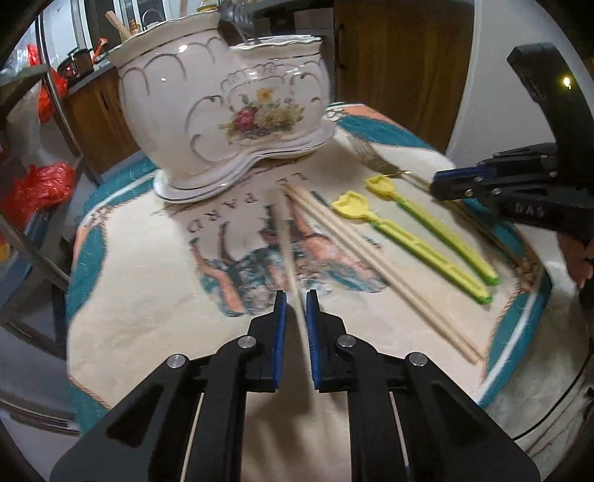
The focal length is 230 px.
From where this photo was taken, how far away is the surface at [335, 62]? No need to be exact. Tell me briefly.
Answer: Its depth is about 0.51 m.
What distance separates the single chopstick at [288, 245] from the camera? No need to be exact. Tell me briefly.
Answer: 0.16 m.
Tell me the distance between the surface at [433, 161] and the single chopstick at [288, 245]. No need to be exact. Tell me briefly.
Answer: About 0.19 m.
